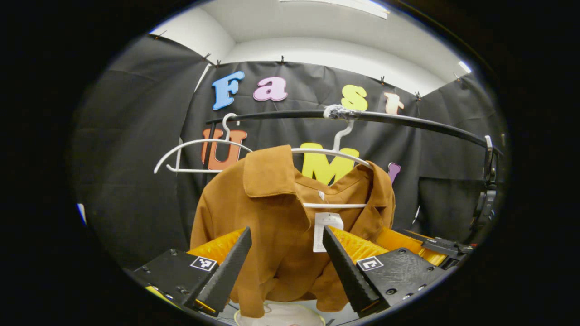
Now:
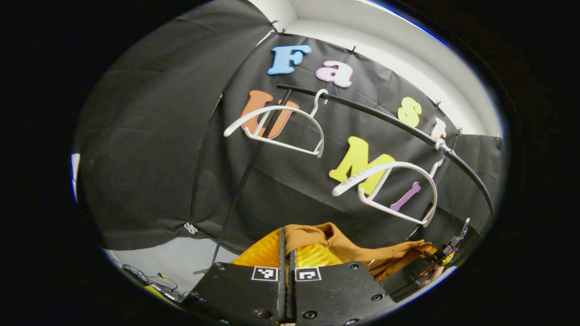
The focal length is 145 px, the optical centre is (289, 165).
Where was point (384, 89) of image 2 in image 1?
[321, 86]
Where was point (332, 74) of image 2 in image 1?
[268, 91]
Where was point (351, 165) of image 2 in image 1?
[313, 170]
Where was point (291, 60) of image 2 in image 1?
[229, 91]
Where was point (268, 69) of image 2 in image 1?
[213, 105]
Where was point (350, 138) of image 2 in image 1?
[301, 146]
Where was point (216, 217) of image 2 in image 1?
hidden
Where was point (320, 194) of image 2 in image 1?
hidden
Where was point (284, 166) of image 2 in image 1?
hidden
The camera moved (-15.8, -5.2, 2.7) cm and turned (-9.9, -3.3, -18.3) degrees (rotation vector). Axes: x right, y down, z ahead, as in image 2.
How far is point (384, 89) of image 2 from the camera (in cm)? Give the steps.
In image 1: (321, 86)
Lens distortion: too large to triangulate
Estimated depth ≈ 63.5 cm
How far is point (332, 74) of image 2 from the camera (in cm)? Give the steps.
In image 1: (268, 91)
Lens distortion: too large to triangulate
Estimated depth ≈ 69.1 cm
